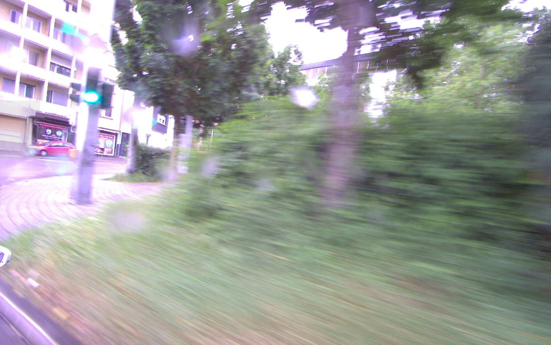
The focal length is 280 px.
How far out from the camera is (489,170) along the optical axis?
2.93 meters

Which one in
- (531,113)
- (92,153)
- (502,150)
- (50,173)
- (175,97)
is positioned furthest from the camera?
(50,173)

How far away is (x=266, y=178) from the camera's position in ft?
11.1

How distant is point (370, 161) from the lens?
10.6 feet

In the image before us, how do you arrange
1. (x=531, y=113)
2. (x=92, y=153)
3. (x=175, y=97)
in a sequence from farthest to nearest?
1. (x=175, y=97)
2. (x=92, y=153)
3. (x=531, y=113)

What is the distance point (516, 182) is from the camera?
2677mm

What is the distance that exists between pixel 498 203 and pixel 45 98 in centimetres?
3511

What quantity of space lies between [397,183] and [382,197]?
318 millimetres

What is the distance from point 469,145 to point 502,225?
0.80m

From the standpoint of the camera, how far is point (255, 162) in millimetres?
3397

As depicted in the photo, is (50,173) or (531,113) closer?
(531,113)

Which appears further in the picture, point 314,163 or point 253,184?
point 253,184

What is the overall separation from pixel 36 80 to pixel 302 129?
3366 centimetres

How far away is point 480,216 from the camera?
2.78 m

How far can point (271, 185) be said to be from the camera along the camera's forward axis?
305 centimetres

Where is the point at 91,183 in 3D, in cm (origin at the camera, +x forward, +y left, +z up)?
(672, 439, -8)

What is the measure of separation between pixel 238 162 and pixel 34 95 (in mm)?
33763

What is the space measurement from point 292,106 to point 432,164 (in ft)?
6.63

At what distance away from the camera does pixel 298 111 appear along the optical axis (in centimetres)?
393

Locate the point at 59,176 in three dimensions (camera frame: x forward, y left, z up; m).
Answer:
(13.44, 10.32, 0.18)

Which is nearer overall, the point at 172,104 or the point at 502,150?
the point at 502,150

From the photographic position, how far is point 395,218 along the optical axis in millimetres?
3113

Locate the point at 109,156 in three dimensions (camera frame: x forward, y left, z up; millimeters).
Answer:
(34419, 20285, 2772)
